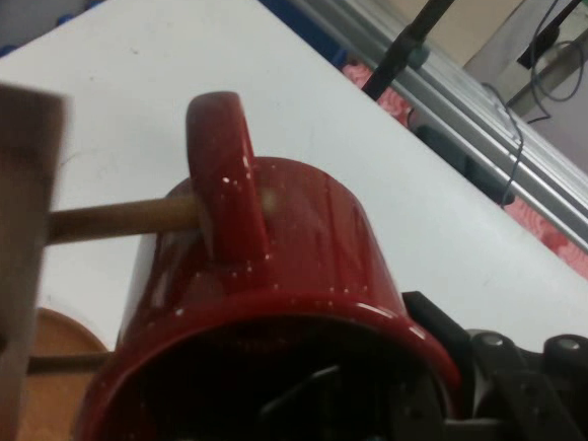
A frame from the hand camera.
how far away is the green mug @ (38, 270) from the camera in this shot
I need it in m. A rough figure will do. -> I'd need a view that shows the green mug, and this one doesn't.
Could you estimate how far the stand peg @ (121, 219) is from the camera, in m? A rough figure will do. -> Roughly 0.14 meters from the viewpoint.
Who is nearer to the camera, the point at (191, 24) or the point at (19, 3)? -> The closer one is the point at (191, 24).
